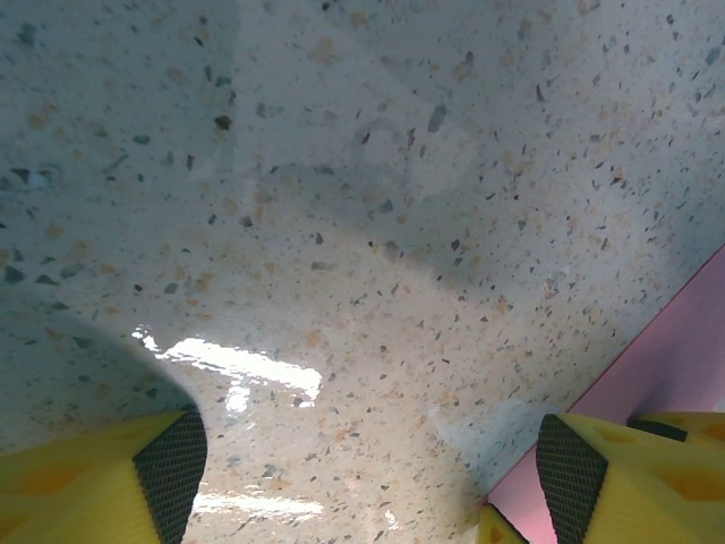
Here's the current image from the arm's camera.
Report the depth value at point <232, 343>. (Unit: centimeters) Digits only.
8.8
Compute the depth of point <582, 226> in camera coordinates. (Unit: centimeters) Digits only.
11.9
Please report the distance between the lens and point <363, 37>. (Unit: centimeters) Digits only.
7.5
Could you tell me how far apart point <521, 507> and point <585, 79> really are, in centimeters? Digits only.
15.4
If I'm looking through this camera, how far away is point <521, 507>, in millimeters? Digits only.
171
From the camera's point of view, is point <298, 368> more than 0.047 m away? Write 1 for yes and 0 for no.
1
